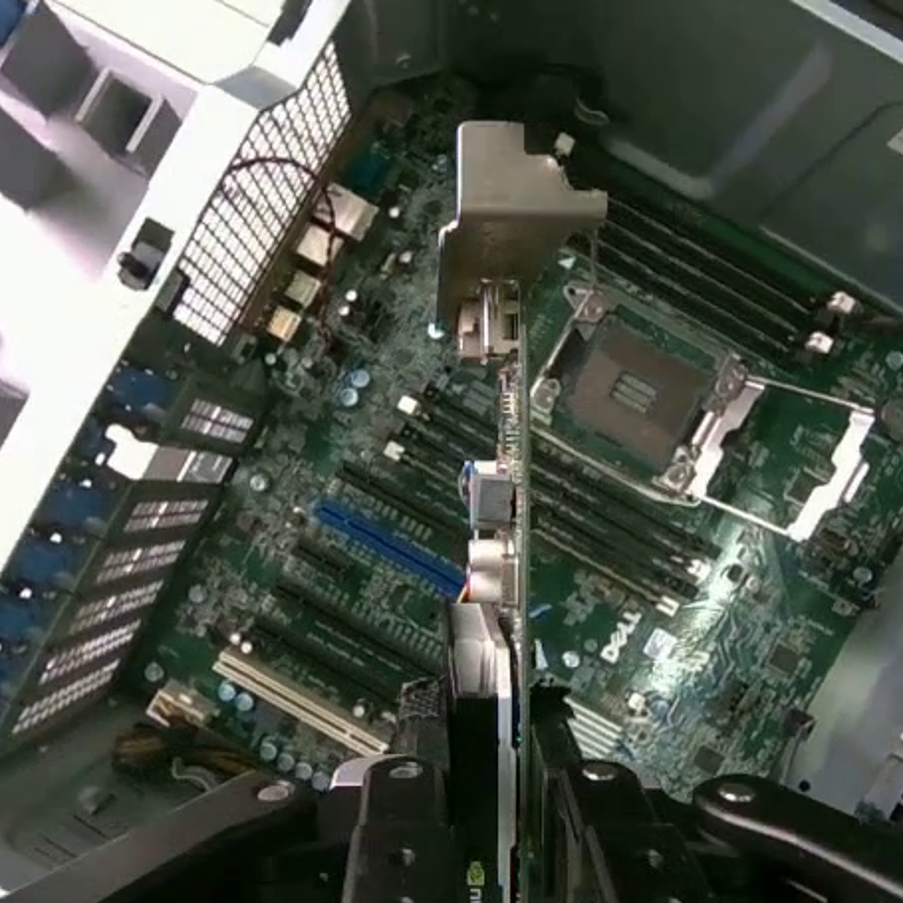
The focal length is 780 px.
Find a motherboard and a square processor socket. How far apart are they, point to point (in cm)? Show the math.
Motherboard: pixel (699, 594), depth ≈ 36.1 cm
Square processor socket: pixel (638, 395), depth ≈ 36.2 cm
Offset in the image plane ≈ 9.6 cm
Depth offset = 36.2 - 36.1 = 0.1 cm
Straight-line distance = √(offset in the image plane² + depth offset²) = √(9.6² + 0.1²) = 9.6 cm
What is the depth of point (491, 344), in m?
0.149
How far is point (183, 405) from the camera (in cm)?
26.1
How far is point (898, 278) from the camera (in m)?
0.335
